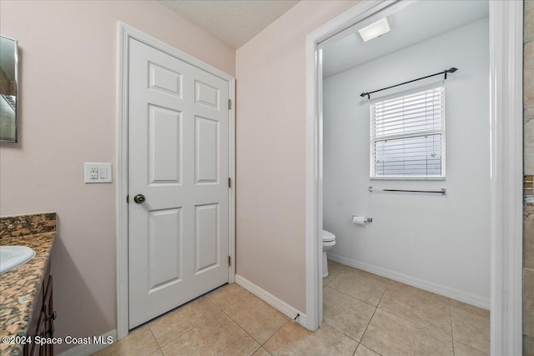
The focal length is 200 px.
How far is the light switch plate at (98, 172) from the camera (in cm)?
124.2
